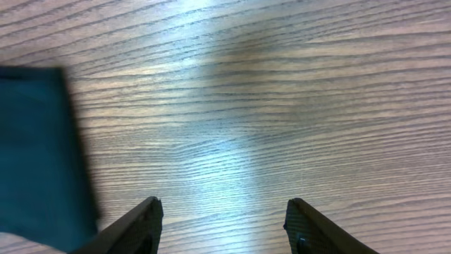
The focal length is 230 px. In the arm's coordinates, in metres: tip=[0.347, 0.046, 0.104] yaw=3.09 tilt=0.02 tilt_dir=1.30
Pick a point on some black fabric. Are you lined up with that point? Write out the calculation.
Black fabric: pixel (47, 207)
Spot straight below the gripper: (224, 111)
Gap right in the picture ≈ -0.193 m
Gap up in the picture ≈ -0.117 m
Picture right, in the arm's axes = (cos(yaw), sin(yaw)) = (cos(3.09), sin(3.09)) = (-0.999, 0.052)
Picture up, in the arm's axes = (-sin(yaw), cos(yaw)) = (-0.052, -0.999)
Move = gap right · picture right + gap up · picture up = -0.193 · (-0.999, 0.052) + (-0.117) · (-0.052, -0.999) = (0.199, 0.107) m
Goal = tip + move = (0.347, 0.046) + (0.199, 0.107) = (0.546, 0.153) m
Distance to move = √(0.199² + 0.107²) = 0.226 m
Lined up (within 0.02 m)? 0.226 ≥ 0.02, so no
